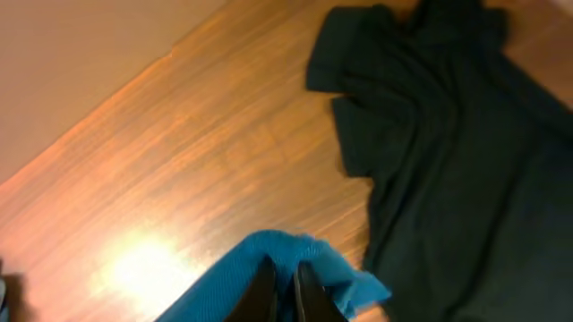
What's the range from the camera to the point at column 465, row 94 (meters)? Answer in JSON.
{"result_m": 0.44}

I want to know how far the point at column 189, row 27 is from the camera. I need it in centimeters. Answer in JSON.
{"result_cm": 62}

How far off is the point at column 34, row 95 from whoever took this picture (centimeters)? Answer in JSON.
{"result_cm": 55}

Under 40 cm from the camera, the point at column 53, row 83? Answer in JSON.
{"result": false}

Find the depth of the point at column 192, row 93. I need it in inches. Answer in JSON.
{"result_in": 24}

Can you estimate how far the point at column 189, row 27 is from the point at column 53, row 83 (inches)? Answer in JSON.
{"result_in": 11}

